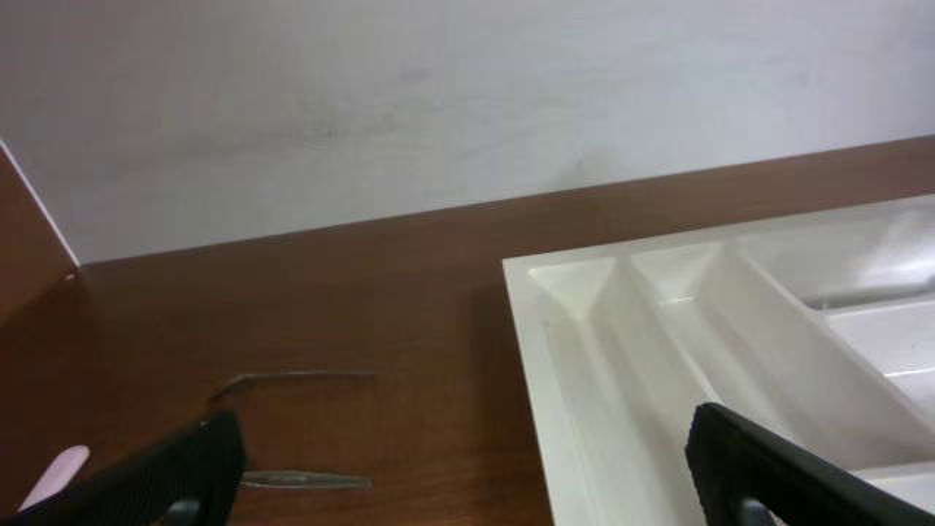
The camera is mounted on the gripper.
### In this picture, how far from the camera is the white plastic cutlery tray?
10.6 in.

